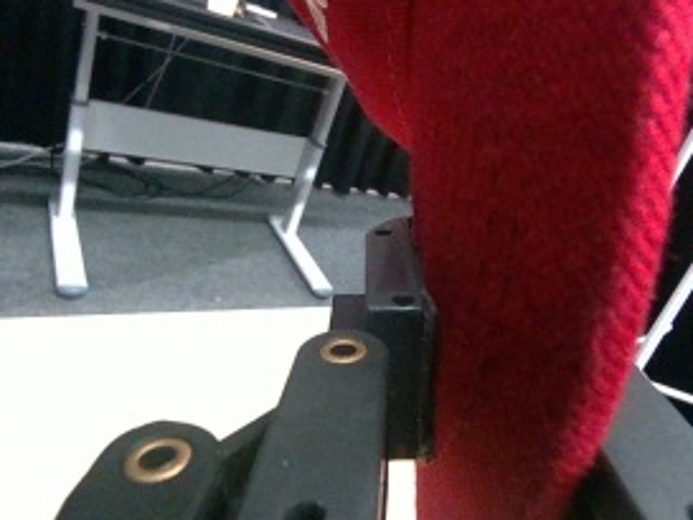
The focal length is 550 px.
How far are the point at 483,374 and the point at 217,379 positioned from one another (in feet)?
1.48

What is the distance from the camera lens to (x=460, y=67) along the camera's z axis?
0.06m

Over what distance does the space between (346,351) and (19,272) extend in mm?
1589

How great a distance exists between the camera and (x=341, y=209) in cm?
241.1

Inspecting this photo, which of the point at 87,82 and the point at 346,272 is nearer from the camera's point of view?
the point at 87,82

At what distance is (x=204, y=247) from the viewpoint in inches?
70.87

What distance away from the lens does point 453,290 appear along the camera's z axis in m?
0.08

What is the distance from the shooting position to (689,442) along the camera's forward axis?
59 millimetres

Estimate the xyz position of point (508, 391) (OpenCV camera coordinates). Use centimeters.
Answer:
(2.0, 1.6, 6.7)

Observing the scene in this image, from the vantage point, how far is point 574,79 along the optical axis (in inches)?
2.01

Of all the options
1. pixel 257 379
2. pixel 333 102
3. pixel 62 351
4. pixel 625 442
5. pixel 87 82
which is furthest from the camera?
pixel 333 102

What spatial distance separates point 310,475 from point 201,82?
194.4 cm

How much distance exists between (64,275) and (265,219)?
820 millimetres

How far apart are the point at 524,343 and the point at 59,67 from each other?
206.2 centimetres

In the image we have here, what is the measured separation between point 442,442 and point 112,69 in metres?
1.89

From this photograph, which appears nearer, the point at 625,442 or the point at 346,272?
the point at 625,442

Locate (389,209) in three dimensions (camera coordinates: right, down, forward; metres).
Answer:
(0.209, -0.241, 2.605)

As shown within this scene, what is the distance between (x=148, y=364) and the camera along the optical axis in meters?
0.48

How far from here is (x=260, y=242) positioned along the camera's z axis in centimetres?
194.9

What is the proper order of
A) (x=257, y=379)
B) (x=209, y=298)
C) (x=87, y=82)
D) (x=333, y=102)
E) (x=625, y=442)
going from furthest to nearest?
1. (x=333, y=102)
2. (x=209, y=298)
3. (x=87, y=82)
4. (x=257, y=379)
5. (x=625, y=442)

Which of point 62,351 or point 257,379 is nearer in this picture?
point 62,351

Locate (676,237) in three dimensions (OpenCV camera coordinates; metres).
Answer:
(0.756, -0.052, 1.213)

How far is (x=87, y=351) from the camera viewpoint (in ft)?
1.55
